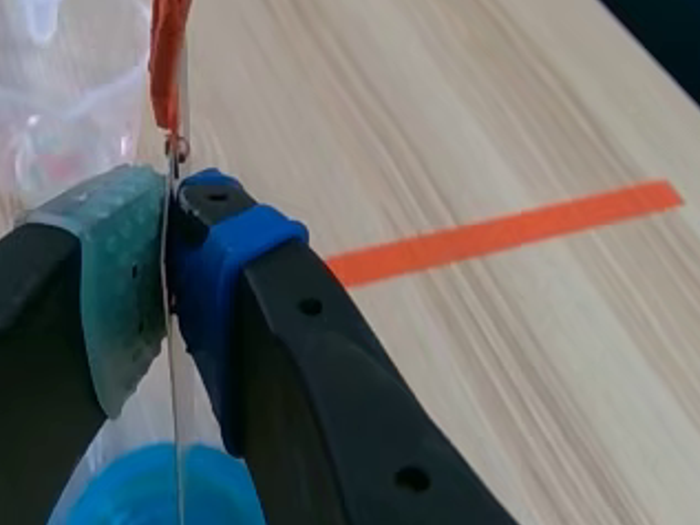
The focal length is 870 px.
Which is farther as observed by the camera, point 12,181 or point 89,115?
point 12,181

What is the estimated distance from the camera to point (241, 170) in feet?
1.517

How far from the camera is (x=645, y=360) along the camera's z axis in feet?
1.445

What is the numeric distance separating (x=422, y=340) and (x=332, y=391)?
348 millimetres

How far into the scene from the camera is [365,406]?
0.076 metres

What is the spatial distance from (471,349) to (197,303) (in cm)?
32.6

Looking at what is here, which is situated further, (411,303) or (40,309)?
(411,303)

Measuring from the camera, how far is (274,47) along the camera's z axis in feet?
1.724

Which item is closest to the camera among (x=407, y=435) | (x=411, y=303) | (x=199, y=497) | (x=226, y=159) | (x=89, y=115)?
(x=407, y=435)

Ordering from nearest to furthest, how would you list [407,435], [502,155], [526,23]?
[407,435], [502,155], [526,23]

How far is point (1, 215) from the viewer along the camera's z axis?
417mm

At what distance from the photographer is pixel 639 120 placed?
545 mm

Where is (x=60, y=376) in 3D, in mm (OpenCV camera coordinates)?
(-32, 13, 95)

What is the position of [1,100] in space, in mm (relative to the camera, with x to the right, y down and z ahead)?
(-147, -68, 347)

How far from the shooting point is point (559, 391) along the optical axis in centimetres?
42.1

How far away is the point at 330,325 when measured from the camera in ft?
0.289

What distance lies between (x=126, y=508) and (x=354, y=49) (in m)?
0.323

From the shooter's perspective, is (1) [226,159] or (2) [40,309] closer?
(2) [40,309]

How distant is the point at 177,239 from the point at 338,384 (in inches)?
1.78

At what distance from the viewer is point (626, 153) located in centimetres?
52.5

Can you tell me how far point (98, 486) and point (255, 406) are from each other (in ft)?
0.802

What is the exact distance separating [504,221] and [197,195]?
37.8 cm

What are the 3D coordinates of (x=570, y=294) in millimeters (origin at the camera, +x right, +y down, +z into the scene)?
(110, 15, 455)
